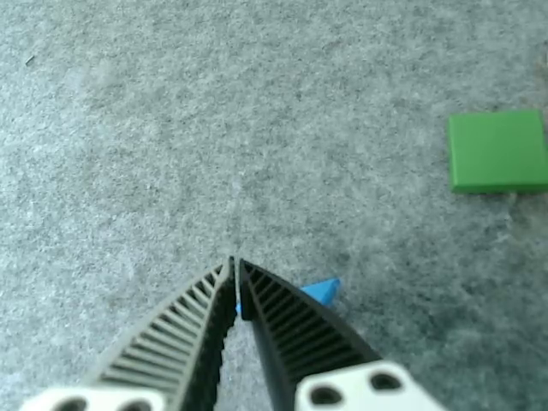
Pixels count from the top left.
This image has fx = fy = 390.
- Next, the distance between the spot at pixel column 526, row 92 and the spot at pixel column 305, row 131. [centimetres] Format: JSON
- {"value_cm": 10.1}
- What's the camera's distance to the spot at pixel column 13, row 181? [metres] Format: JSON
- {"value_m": 0.249}
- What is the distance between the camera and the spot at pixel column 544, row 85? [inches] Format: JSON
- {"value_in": 6.8}
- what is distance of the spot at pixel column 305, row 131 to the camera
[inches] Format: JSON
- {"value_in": 7.8}
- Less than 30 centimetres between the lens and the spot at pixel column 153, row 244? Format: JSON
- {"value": true}
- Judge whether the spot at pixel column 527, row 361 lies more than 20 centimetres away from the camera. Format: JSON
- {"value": false}
